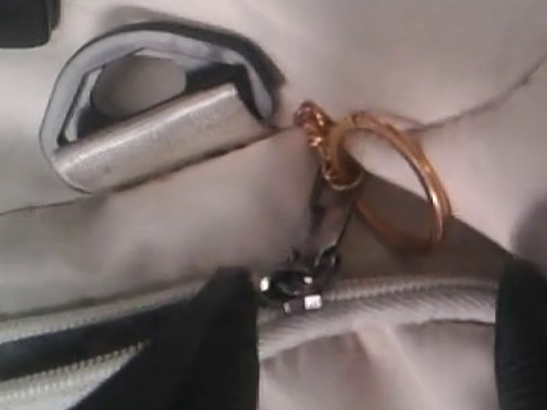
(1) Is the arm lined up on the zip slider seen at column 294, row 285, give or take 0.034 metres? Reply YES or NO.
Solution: YES
